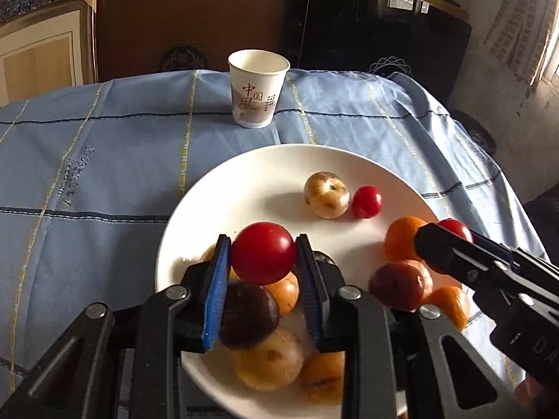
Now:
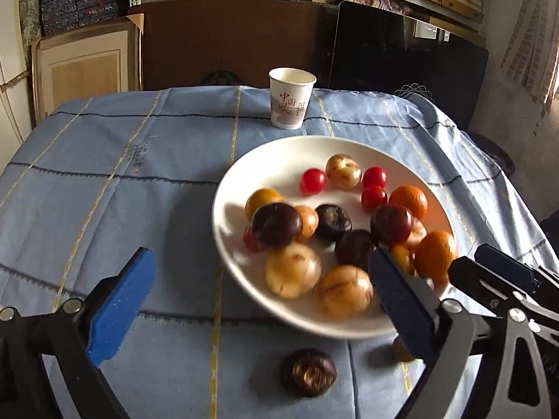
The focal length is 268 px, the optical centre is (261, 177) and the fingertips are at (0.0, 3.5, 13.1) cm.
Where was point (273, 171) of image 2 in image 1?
[237, 196]
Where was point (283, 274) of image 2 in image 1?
[256, 375]
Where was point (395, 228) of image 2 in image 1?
[402, 294]
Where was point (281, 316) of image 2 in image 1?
out of view
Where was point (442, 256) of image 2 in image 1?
[455, 320]
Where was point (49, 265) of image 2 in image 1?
out of view
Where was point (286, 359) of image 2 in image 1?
out of view
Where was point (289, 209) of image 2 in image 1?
[259, 294]
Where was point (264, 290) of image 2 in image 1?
[234, 385]
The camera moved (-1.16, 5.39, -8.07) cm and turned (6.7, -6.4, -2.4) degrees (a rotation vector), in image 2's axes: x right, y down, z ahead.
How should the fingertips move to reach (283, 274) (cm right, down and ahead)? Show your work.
Same point in image 1: (256, 375)
Lens distortion: too large to triangulate
Depth ≈ 19.0 cm
Right of the camera ≈ 1.6 cm
Down from the camera ≈ 7.2 cm
Offset = (right, down, depth) - fingertips = (1.6, 7.2, 19.0) - (0.0, 3.5, 13.1) = (1.6, 3.7, 5.9) cm
Between the fingers? no
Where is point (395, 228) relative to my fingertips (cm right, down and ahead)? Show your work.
Same point in image 1: (402, 294)
Lens distortion: too large to triangulate
Depth ≈ 20.2 cm
Right of the camera ≈ 11.3 cm
Down from the camera ≈ 4.3 cm
Offset = (right, down, depth) - fingertips = (11.3, 4.3, 20.2) - (0.0, 3.5, 13.1) = (11.3, 0.8, 7.1) cm
Between the fingers? no
